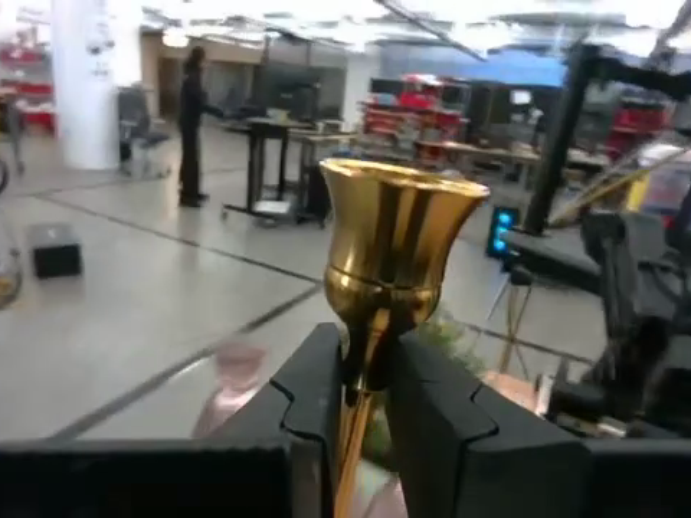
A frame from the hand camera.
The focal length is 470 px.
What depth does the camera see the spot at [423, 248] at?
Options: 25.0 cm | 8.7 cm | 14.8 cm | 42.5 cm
8.7 cm
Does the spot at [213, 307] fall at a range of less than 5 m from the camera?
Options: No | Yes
Yes
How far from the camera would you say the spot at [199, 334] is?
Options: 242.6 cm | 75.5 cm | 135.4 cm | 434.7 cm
242.6 cm
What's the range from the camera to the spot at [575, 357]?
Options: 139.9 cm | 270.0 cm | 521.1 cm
270.0 cm
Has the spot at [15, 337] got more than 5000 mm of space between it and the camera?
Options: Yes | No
No
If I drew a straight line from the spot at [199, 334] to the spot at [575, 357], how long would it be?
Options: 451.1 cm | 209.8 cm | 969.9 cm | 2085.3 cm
209.8 cm
